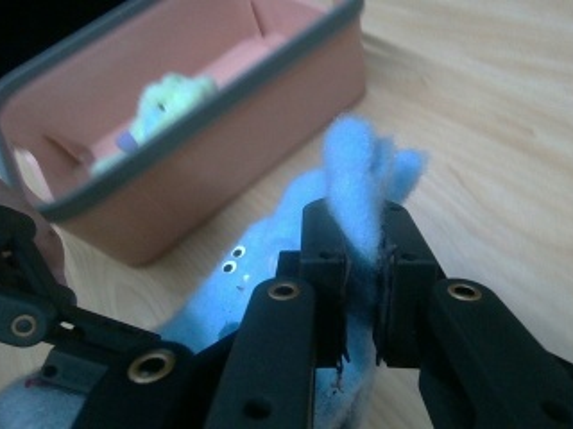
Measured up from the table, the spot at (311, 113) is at 0.024 m.
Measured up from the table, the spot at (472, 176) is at 0.000 m.
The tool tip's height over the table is 0.118 m.
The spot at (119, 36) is 0.069 m above the table.
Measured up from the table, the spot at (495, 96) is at 0.000 m.
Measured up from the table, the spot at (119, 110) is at 0.016 m.
